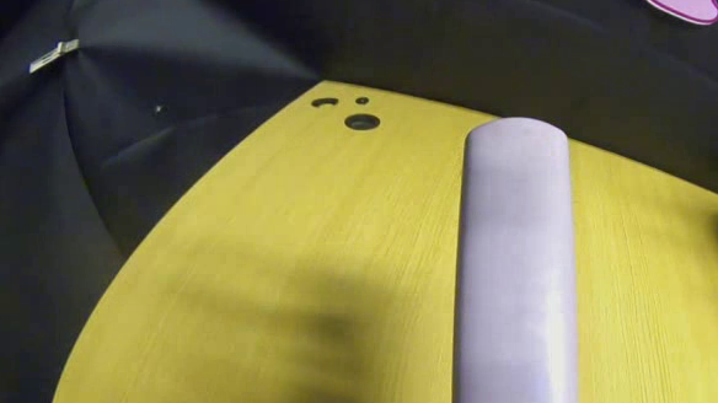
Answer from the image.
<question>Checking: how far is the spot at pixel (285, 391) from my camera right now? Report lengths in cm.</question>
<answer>28.0 centimetres.</answer>
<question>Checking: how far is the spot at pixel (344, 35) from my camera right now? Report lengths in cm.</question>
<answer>64.0 centimetres.</answer>
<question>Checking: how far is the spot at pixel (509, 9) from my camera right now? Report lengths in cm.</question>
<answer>49.5 centimetres.</answer>
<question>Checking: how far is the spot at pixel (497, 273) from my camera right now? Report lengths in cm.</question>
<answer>10.9 centimetres.</answer>
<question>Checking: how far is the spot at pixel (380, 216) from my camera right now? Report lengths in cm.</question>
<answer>44.7 centimetres.</answer>
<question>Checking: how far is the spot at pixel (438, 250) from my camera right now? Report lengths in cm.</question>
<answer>40.5 centimetres.</answer>
